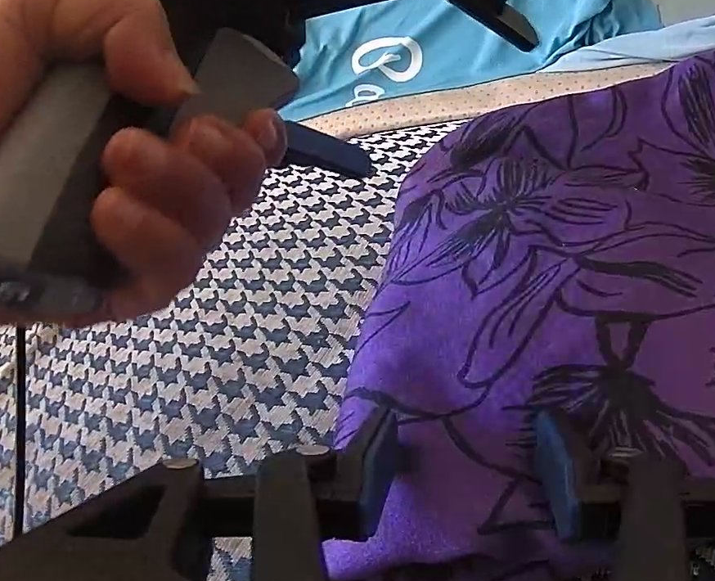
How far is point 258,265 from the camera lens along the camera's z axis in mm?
396

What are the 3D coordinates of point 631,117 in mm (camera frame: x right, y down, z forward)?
(129, -84, 262)

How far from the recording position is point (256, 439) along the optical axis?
0.827ft

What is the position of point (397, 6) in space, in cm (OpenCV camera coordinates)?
(3.1, -26.9, 53.1)

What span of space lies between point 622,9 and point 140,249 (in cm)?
45.6

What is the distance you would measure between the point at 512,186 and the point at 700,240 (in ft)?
0.305

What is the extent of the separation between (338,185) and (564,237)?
0.890ft

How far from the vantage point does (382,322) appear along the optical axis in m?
0.221

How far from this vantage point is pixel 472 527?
0.439 feet

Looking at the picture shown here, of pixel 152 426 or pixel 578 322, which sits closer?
pixel 578 322

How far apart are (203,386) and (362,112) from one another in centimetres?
34.6

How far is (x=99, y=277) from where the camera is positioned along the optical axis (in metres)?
0.130

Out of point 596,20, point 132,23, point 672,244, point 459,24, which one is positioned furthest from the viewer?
point 459,24

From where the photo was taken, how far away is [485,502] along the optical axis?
0.138 m

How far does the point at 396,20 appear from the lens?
0.537 metres

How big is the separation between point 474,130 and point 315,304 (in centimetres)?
12.8

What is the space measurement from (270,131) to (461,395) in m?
0.095

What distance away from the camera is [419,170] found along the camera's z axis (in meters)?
0.309

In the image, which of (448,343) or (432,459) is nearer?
(432,459)

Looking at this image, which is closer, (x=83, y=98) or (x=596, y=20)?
(x=83, y=98)

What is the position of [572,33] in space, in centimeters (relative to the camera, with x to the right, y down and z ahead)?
(17.3, -21.6, 45.0)

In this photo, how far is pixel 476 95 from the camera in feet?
1.638

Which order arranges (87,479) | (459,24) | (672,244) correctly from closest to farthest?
1. (672,244)
2. (87,479)
3. (459,24)
